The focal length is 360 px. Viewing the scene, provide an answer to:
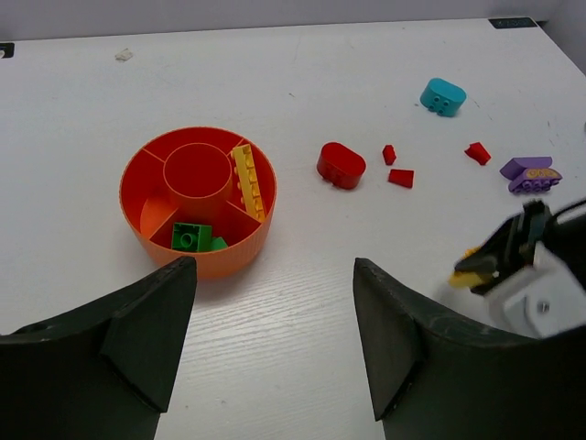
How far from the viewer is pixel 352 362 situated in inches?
14.96

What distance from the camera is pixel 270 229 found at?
442mm

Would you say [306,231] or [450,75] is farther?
[450,75]

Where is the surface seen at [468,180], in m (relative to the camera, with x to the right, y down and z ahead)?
(0.266, -0.063, 0.521)

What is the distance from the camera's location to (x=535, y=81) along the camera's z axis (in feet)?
2.15

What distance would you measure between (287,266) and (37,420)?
36.4 centimetres

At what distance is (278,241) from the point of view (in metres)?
0.44

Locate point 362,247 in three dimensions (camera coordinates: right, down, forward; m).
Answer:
(0.094, 0.030, 0.446)

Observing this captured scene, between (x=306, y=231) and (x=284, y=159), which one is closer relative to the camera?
(x=306, y=231)

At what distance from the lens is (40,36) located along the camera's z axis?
543 millimetres

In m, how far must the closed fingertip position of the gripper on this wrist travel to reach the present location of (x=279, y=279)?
0.27

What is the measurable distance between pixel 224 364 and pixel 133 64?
1.512ft

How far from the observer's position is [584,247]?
0.834 ft

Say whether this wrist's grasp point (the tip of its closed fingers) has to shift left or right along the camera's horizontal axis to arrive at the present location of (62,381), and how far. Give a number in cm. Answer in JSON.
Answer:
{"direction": "left", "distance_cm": 3.4}

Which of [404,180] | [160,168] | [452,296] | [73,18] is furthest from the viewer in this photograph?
[73,18]

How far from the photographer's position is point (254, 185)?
38.9cm

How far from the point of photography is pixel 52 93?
50.1 centimetres

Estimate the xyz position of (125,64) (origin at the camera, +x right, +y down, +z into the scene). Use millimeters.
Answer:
(-245, -243, 545)

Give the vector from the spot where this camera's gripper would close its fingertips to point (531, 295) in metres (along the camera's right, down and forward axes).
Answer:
(0.156, 0.027, 0.069)

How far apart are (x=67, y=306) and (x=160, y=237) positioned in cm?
14.0

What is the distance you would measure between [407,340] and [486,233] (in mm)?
469

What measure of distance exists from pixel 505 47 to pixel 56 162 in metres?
0.81

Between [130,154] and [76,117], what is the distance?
99mm

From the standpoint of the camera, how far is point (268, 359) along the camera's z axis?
14.61 inches

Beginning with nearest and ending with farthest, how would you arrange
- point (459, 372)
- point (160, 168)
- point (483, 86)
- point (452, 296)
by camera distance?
1. point (459, 372)
2. point (160, 168)
3. point (452, 296)
4. point (483, 86)

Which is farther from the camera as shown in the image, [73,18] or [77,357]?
[73,18]

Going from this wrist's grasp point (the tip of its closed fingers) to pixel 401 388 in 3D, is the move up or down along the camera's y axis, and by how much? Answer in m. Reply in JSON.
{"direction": "down", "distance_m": 0.022}
